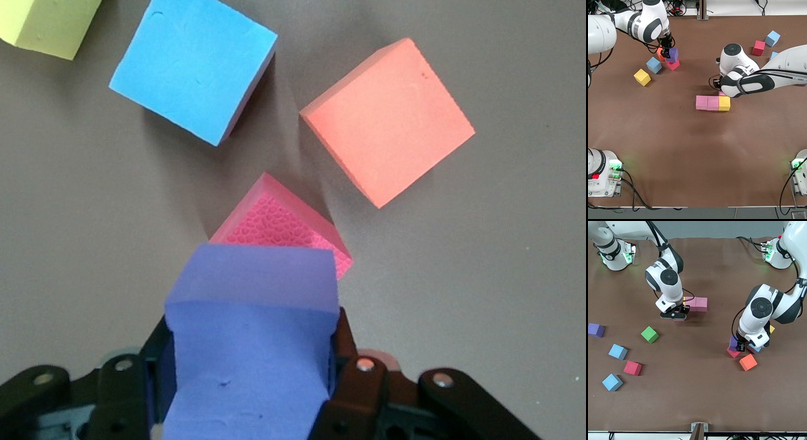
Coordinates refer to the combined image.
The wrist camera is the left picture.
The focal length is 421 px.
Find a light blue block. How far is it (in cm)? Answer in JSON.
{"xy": [194, 57], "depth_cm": 19.8}
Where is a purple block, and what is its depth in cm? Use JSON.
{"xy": [251, 338], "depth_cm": 13.4}
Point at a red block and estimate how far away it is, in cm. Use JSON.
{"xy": [284, 230], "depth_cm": 21.3}
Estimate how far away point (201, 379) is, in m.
0.137
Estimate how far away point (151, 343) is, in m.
0.130
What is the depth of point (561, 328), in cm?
29.6
